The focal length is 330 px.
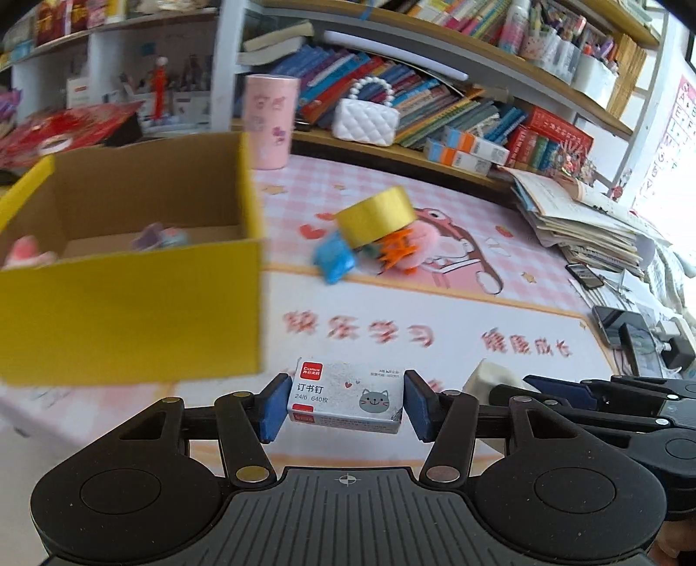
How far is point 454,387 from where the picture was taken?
26.2cm

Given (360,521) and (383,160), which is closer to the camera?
(360,521)

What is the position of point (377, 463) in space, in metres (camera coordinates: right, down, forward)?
(0.019, 0.111, 0.201)

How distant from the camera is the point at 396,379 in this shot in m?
0.135

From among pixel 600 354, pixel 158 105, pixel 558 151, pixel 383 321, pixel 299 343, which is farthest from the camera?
pixel 558 151

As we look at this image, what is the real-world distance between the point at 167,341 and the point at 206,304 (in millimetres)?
41

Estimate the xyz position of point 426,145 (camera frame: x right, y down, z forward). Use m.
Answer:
(0.167, -0.334, 0.632)

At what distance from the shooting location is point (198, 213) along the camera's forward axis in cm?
33.4

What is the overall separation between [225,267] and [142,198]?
235mm

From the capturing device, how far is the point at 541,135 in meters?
0.644

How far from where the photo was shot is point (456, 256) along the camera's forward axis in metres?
0.425

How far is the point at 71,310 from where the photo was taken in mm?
133

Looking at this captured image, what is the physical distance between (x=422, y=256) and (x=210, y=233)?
239mm

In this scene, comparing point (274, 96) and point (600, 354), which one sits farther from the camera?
point (274, 96)

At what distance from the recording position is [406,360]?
274mm

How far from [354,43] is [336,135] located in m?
0.201

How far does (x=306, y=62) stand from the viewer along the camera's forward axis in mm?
536
